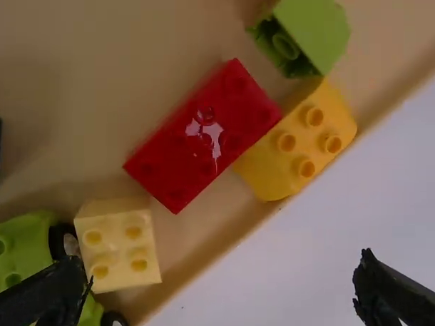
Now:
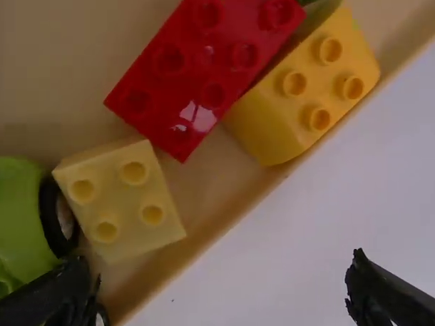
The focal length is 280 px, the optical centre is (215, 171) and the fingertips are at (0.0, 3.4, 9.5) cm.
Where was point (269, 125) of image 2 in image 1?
[267, 172]
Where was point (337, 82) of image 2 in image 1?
[320, 140]
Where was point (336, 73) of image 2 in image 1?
[319, 134]
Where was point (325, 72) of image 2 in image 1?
[310, 133]
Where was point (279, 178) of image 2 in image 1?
[274, 210]
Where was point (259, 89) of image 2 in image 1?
[259, 145]
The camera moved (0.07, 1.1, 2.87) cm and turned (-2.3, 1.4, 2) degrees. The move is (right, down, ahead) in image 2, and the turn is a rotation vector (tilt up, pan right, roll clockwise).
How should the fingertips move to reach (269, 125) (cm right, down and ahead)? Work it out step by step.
Match in image 1: (267, 172)
Lens distortion: small
With the camera's turn undone = (267, 172) rotated by (2.3, -1.4, -2) degrees = (260, 159)
Shift in y = 159 − 125 = 34 px
Pixels from centre = 159 − 171 = -12 px
Depth = (focal length × move down − pixels from centre × move ahead) ÷ shift = (280 × 1.1 − (-12) × 2.87) ÷ 34 = (308 − (-34.44)) ÷ 34 = 342.44 ÷ 34 = 10.1 cm
Right of the camera = (x − centre x) × depth ÷ focal length = (269 − 215) × 10.1 ÷ 280 = 1.9 cm
Down from the camera = (y − centre y) × depth ÷ focal length = (125 − 171) × 10.1 ÷ 280 = -1.7 cm
From the fingertips = (right, down, depth) − fingertips = (1.9, -1.7, 10.1) − (0.0, 3.4, 9.5) = (1.9, -5.1, 0.6) cm
Between the fingers? no
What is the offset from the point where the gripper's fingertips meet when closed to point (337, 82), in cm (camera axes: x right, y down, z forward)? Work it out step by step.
Match in image 1: (320, 140)
Lens distortion: small
With the camera's turn undone = (320, 140) rotated by (2.3, -1.4, -2) degrees = (311, 125)
Shift in y = 125 − 82 = 43 px
Pixels from centre = 125 − 171 = -46 px
Depth = (focal length × move down − pixels from centre × move ahead) ÷ shift = (280 × 1.1 − (-46) × 2.87) ÷ 43 = (308 − (-132.02)) ÷ 43 = 440.02 ÷ 43 = 10.2 cm
Right of the camera = (x − centre x) × depth ÷ focal length = (337 − 215) × 10.2 ÷ 280 = 4.4 cm
Down from the camera = (y − centre y) × depth ÷ focal length = (82 − 171) × 10.2 ÷ 280 = -3.2 cm
From the fingertips = (right, down, depth) − fingertips = (4.4, -3.2, 10.2) − (0.0, 3.4, 9.5) = (4.4, -6.6, 0.7) cm
Between the fingers? no
